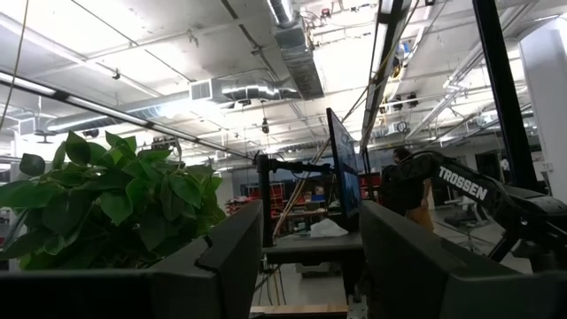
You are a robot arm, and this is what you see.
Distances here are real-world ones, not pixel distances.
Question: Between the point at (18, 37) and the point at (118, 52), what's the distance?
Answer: ~2.7 ft

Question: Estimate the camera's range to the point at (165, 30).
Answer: ~9.7 ft

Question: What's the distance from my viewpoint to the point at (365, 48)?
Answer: ~11.4 ft

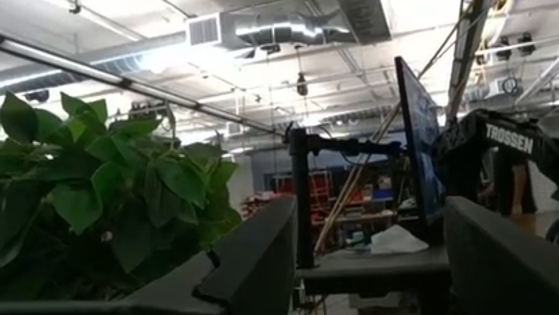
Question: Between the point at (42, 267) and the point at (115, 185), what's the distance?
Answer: ~0.2 ft

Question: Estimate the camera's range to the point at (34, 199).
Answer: ~0.9 ft

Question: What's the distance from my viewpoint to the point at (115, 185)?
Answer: ~0.9 ft

